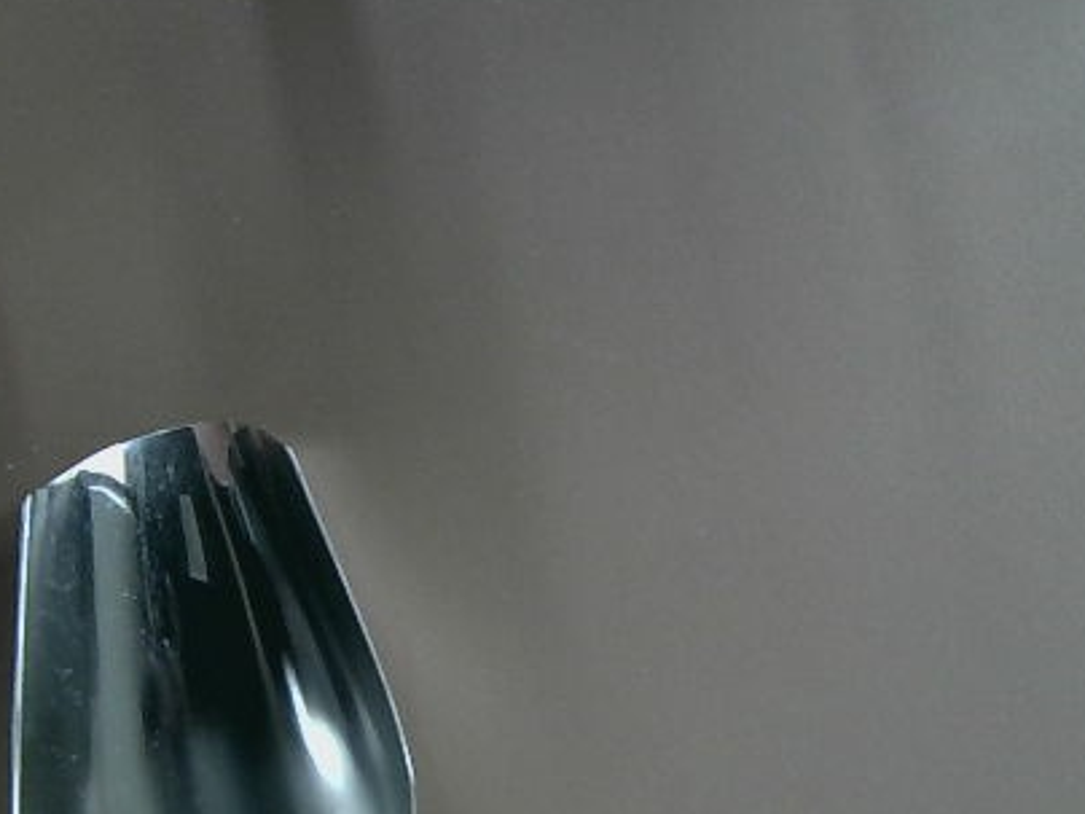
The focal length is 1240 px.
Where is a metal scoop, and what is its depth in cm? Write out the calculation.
Location: (210, 766)
Endpoints: (14, 783), (412, 783)
Size in pixels = 412 - 14 = 398 px
Physical size ≈ 9.7 cm
Depth = focal length × physical size / size in pixels = 1240 × 9.7 / 398 = 30.2 cm
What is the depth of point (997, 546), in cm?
33.4
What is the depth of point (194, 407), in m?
0.331
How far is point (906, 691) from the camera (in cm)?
33.5
